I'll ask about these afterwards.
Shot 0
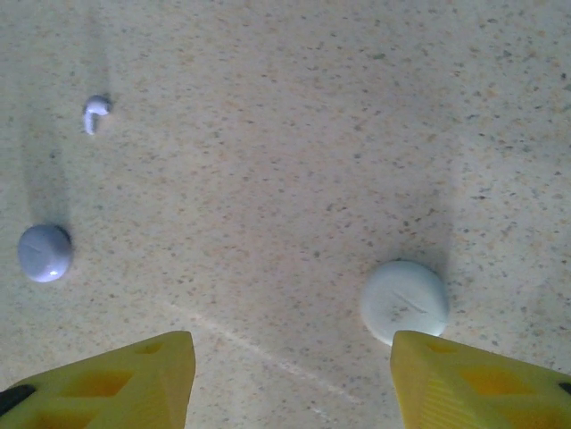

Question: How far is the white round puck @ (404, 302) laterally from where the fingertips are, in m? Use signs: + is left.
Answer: -0.063

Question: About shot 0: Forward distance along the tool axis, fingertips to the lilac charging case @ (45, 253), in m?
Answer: 0.176

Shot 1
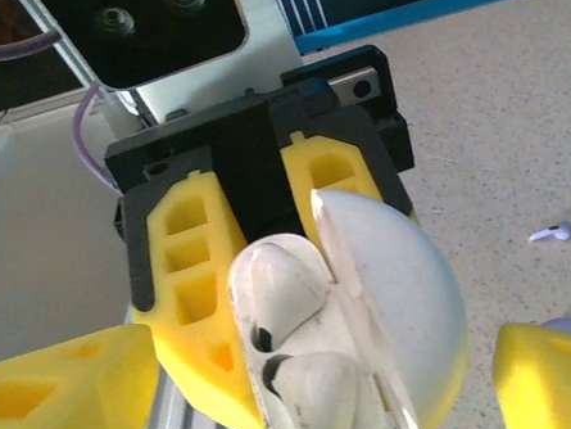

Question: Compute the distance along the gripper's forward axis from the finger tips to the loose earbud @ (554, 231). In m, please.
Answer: 0.268

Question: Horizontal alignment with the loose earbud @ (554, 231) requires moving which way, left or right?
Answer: right

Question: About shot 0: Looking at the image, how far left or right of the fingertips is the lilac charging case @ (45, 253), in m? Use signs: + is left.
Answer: +0.203

